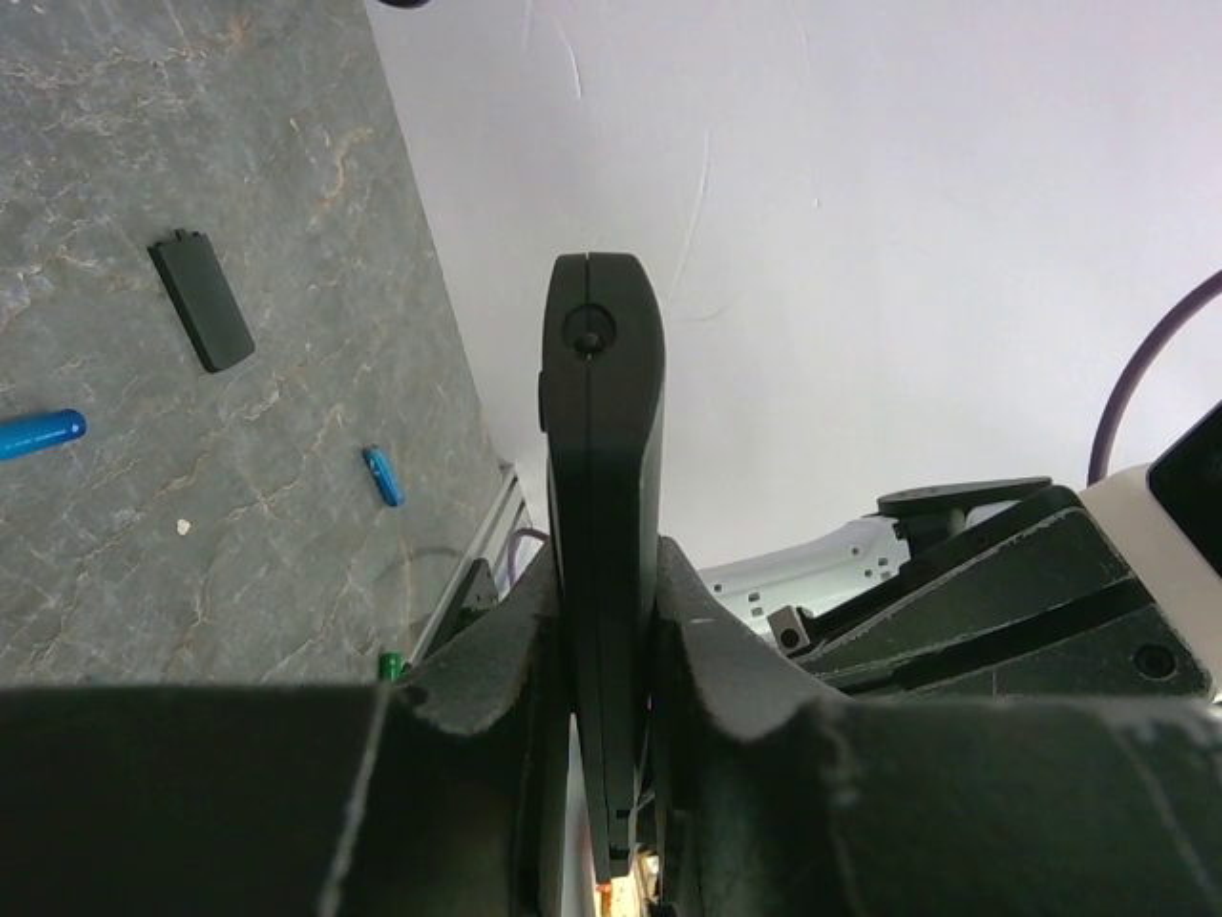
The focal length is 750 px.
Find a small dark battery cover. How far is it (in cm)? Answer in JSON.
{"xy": [184, 258], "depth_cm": 31.4}
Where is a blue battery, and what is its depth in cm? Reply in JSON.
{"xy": [379, 467], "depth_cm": 46.5}
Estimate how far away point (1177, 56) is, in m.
0.676
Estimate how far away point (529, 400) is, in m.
0.786
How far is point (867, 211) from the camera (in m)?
0.728
